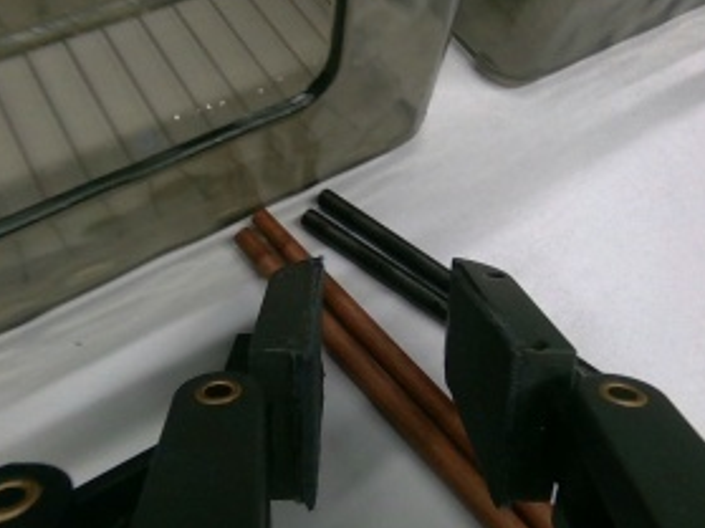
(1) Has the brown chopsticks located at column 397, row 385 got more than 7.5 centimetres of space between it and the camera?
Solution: yes
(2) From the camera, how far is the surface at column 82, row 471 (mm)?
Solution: 102
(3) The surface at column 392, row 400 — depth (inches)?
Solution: 4.4
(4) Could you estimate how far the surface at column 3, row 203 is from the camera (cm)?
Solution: 12.2
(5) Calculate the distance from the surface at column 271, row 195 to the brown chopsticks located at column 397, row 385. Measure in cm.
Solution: 5.1
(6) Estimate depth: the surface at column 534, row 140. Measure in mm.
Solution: 148
